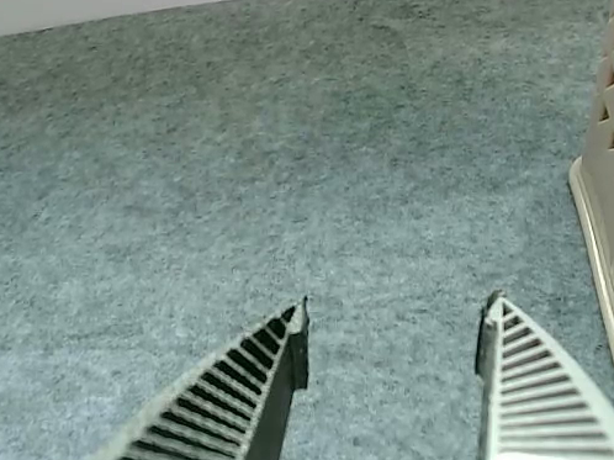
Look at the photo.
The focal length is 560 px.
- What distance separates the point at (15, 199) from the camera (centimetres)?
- It's 32 centimetres away.
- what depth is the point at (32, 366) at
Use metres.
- It's roughly 0.24 metres from the lens.
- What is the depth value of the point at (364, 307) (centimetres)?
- 22 centimetres from the camera.
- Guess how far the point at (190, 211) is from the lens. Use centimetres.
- The depth is 28 centimetres.
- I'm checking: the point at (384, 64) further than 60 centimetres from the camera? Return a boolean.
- false
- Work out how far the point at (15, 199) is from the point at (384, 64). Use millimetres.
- I get 222 millimetres.
